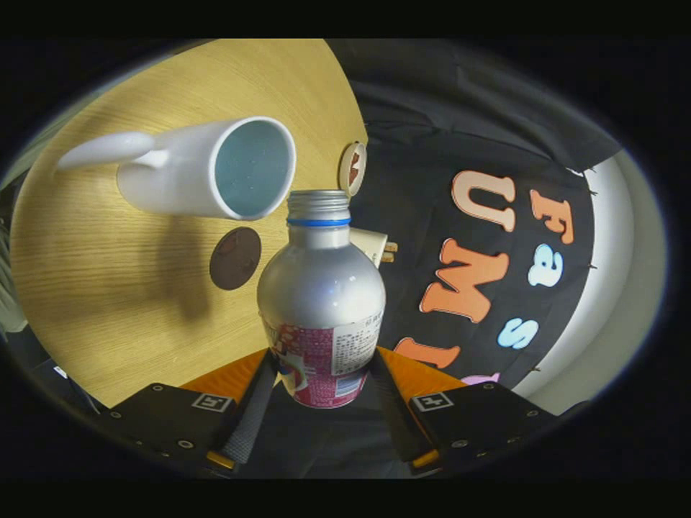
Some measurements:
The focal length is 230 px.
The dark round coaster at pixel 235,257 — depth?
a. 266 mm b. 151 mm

a.

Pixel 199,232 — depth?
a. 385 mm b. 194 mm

b.

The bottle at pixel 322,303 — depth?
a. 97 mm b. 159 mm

a.

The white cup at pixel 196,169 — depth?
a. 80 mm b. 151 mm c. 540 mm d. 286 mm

a.

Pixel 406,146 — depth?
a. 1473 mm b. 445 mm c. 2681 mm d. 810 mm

d.

